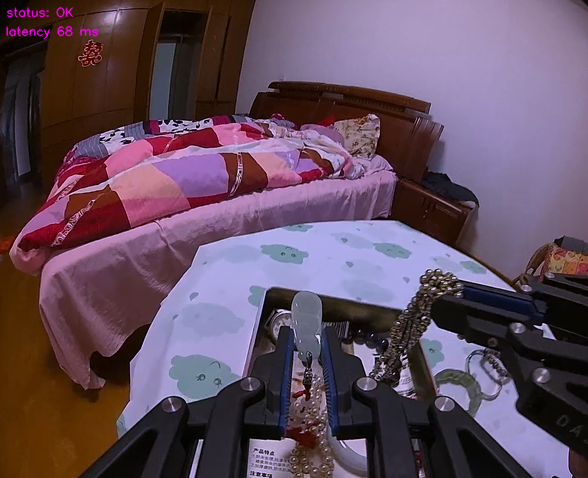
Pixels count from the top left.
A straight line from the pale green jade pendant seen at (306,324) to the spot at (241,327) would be 136 mm long.
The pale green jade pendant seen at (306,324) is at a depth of 125 mm.
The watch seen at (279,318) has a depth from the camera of 239 mm.
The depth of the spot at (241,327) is 240 mm.
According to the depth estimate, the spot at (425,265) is 398 mm from the camera.
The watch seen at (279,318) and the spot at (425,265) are 290 mm apart.
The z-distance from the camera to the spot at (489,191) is 1460 mm.
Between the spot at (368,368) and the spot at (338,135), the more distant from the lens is the spot at (338,135).
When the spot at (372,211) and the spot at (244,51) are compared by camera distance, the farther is the spot at (244,51).
